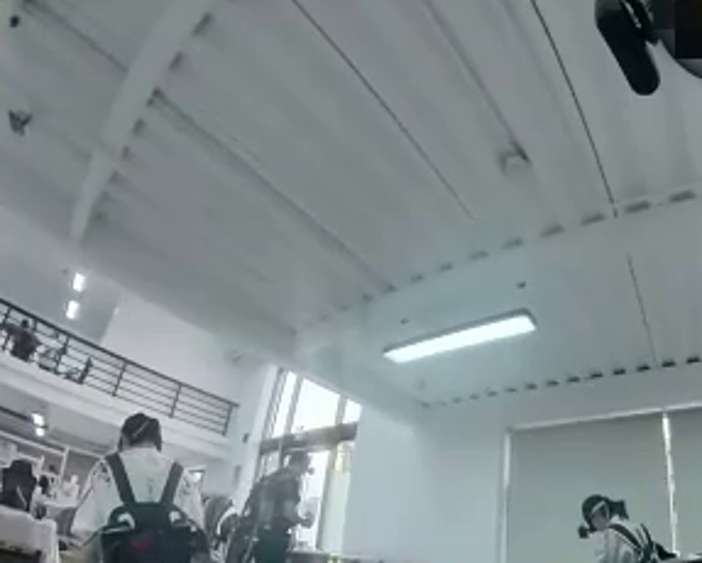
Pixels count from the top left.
The scene depth at pixel [214, 167] is 2.22 metres.
The camera sees pixel [690, 265] at a depth of 1.62 metres.
The range from the camera to pixel [331, 331] is 3.12 metres.
In this image, the depth of pixel [417, 451] is roughly 4.06 metres.
From the viewpoint of this photo, pixel [639, 451] is 2.32 metres away.
Pixel [255, 339] is at a depth of 3.26 metres.
Pixel [417, 451] and pixel [214, 167] sit about 3.48 metres from each other.
Pixel [255, 339] lies at a distance from pixel [698, 387] of about 3.86 metres.
